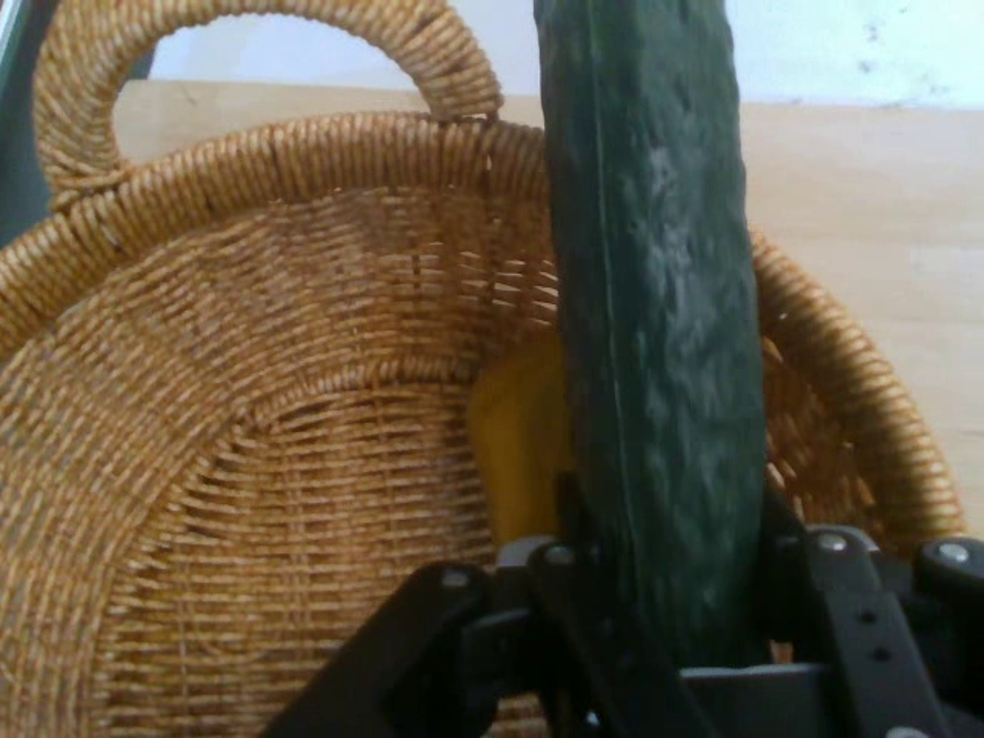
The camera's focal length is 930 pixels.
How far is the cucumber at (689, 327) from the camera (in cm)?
14.5
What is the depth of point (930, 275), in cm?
26.8
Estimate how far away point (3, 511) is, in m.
0.241
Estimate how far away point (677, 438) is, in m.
0.141
